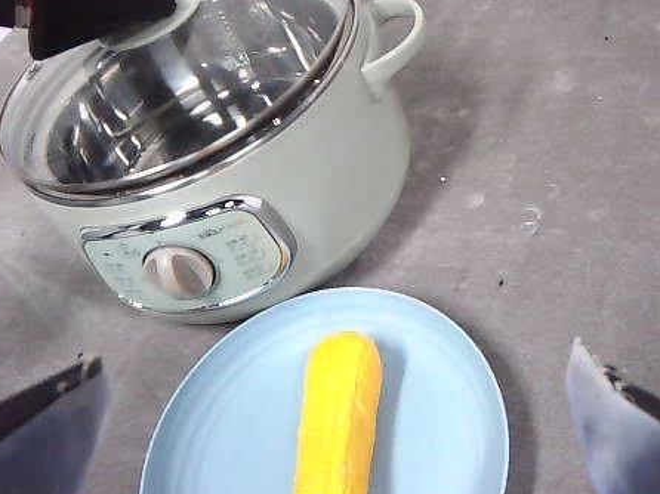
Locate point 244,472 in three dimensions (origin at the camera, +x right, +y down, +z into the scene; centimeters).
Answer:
(-4.8, 12.7, 37.6)

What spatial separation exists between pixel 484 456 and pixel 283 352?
0.468 ft

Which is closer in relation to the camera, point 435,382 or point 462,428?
point 462,428

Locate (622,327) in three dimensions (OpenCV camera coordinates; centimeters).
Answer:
(15.8, 4.4, 36.0)

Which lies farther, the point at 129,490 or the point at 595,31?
the point at 595,31

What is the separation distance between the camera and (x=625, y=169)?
42.9 centimetres

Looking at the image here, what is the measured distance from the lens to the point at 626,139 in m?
0.444

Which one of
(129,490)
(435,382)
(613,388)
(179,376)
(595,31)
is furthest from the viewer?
(595,31)

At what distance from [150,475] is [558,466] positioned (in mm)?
218

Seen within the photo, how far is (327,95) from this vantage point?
0.366 metres

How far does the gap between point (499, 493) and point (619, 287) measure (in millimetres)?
145

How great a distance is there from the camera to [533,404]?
1.146 ft

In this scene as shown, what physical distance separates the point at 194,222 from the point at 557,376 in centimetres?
21.1

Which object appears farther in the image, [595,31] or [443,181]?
[595,31]

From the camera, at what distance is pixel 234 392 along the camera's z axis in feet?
1.349

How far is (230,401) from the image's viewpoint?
0.408 meters

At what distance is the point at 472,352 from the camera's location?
1.171 feet

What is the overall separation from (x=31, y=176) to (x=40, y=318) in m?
0.157

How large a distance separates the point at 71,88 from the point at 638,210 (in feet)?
1.283

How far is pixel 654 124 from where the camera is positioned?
0.445m

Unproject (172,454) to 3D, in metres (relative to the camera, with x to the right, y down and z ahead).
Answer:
(-0.091, 0.120, 0.387)

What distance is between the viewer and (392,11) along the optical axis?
0.419 meters

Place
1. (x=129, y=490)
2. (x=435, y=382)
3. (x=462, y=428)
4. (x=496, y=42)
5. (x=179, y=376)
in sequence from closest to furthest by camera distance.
(x=462, y=428), (x=435, y=382), (x=129, y=490), (x=179, y=376), (x=496, y=42)
